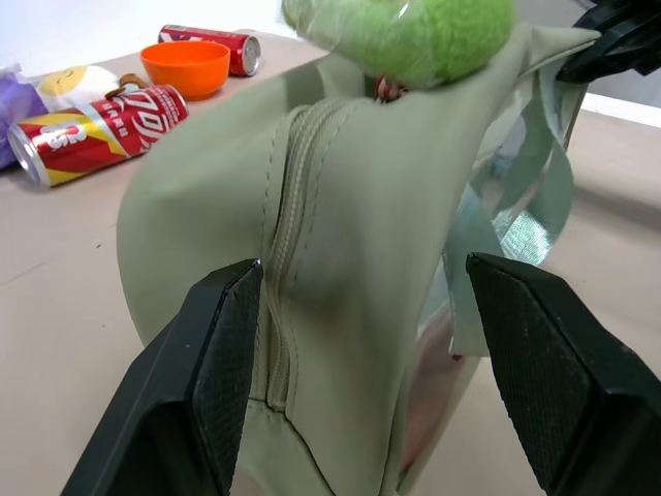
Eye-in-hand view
Operator: depth of the spot at (x=144, y=140)
Answer in a sentence.
Robot: The scene depth at the spot at (x=144, y=140) is 367 mm.
Operator: Which is the far one, the spot at (x=138, y=398) or the spot at (x=13, y=189)? Answer in a sentence.
Robot: Comparing how far the spot at (x=138, y=398) and the spot at (x=13, y=189) are from the camera, the farther is the spot at (x=13, y=189).
Operator: Report the depth value at the spot at (x=512, y=79). Answer in a sentence.
Robot: The estimated depth of the spot at (x=512, y=79) from the camera is 124 mm.
Operator: Give the depth of the spot at (x=348, y=361) relative to the camera. Answer in a sentence.
Robot: From the lens, the spot at (x=348, y=361) is about 100 mm away.
Operator: How far would I have to move to get from the spot at (x=400, y=237) to the spot at (x=348, y=361) in a straight line? Answer in a sentence.
Robot: The spot at (x=400, y=237) and the spot at (x=348, y=361) are 34 mm apart.
Operator: need distance the spot at (x=13, y=189) to the spot at (x=512, y=79)
Answer in a sentence.
Robot: The estimated distance from the spot at (x=512, y=79) to the spot at (x=13, y=189) is 382 mm.
Operator: Depth to the spot at (x=400, y=237), please. Answer in a sentence.
Robot: Relative to the camera, the spot at (x=400, y=237) sits at a depth of 89 mm.
Operator: what depth is the spot at (x=273, y=289) at
Answer in a sentence.
Robot: The range from the camera to the spot at (x=273, y=289) is 108 mm.
